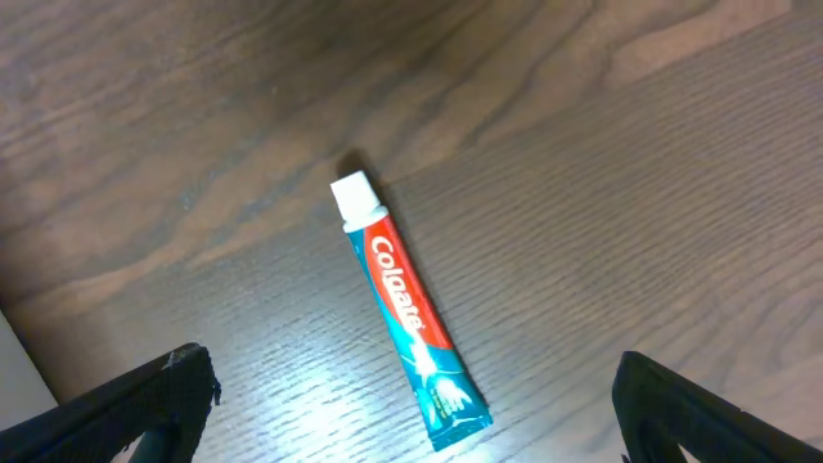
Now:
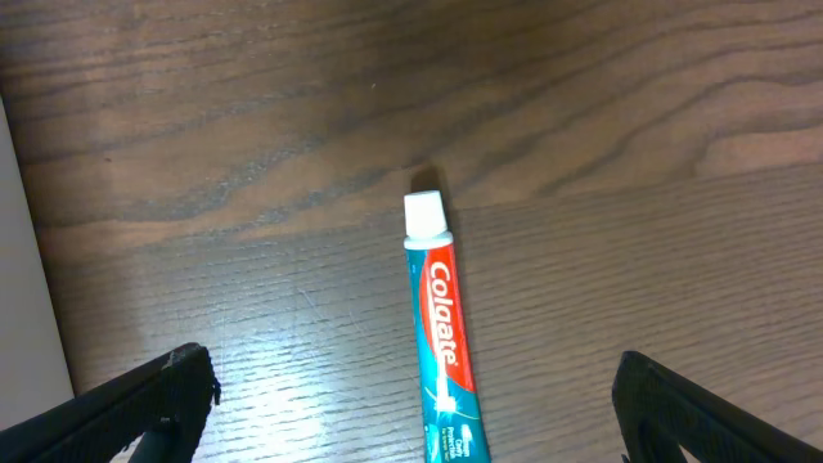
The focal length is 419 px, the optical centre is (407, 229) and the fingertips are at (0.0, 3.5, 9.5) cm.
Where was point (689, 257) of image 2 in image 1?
[623, 168]
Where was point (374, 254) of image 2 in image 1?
[323, 245]
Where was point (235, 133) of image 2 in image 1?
[160, 169]
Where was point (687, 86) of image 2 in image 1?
[575, 4]
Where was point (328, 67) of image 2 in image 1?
[227, 83]
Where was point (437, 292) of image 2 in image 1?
[385, 265]
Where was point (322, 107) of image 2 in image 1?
[232, 122]
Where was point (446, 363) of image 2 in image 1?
[414, 328]
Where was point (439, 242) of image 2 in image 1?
[374, 218]
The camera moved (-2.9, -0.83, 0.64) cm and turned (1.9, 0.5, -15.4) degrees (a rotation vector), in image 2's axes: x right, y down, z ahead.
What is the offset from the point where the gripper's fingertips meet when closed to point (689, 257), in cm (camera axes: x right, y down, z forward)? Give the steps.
In image 1: (623, 168)
Lens distortion: small
Corrected for the turn = (623, 168) rotated by (-1.9, -0.5, 15.4) degrees = (625, 241)
Parallax in x = 625 - 689 = -64 px
Pixels from centre = 625 - 407 = 218 px
Depth = (focal length * move right - pixels from centre * move ahead) / parallax = (419 * (-2.9) - 218 * 0.64) / (-64) = (-1215.1 - 139.52) / (-64) = -1354.62 / (-64) = 21.2 cm
Right of the camera ~ 14.5 cm
Down from the camera ~ 1.4 cm
Offset = (right, down, depth) - fingertips = (14.5, 1.4, 21.2) - (0.0, 3.5, 9.5) = (14.5, -2.1, 11.7) cm
Is that point where the fingertips would close? no
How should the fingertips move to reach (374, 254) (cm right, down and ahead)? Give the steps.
In image 1: (323, 245)
Lens distortion: small
Corrected for the turn = (323, 245) rotated by (-1.9, -0.5, 15.4) degrees = (316, 235)
Parallax in x = 316 - 374 = -58 px
Pixels from centre = 316 - 407 = -91 px
Depth = (focal length * move right - pixels from centre * move ahead) / parallax = (419 * (-2.9) - (-91) * 0.64) / (-58) = (-1215.1 - (-58.24)) / (-58) = -1156.86 / (-58) = 19.9 cm
Right of the camera = (x - centre x) * depth / focal length = (374 - 407) * 19.9 / 419 = -1.6 cm
Down from the camera = (y - centre y) * depth / focal length = (254 - 229) * 19.9 / 419 = 1.2 cm
Offset = (right, down, depth) - fingertips = (-1.6, 1.2, 19.9) - (0.0, 3.5, 9.5) = (-1.6, -2.3, 10.4) cm
Is that point where the fingertips would close? no
